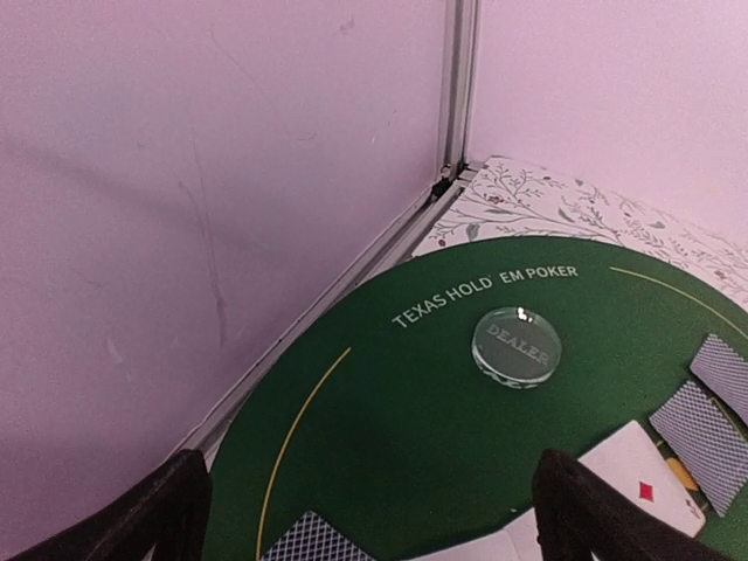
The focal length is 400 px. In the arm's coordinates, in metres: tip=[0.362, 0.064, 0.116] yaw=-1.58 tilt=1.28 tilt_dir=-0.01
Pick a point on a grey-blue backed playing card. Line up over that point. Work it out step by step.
Grey-blue backed playing card: at (684, 431)
Going straight down, the gripper lands at: (372, 543)
Gap right in the picture ≈ 0.204 m
Gap up in the picture ≈ 0.038 m
Picture right, in the arm's axes = (cos(yaw), sin(yaw)) = (cos(-1.58), sin(-1.58)) = (-0.009, -1.000)
Picture up, in the arm's axes = (-sin(yaw), cos(yaw)) = (1.000, -0.009)
Move = gap right * picture right + gap up * picture up = 0.204 * (-0.009, -1.000) + 0.038 * (1.000, -0.009) = (0.036, -0.204) m
Goal = tip + move = (0.362, 0.064) + (0.036, -0.204) = (0.398, -0.140) m
Length of the move = sqrt(0.036^2 + (-0.204)^2) = 0.207 m
Lined up to begin with (within 0.02 m)? 0.207 >= 0.02, so no
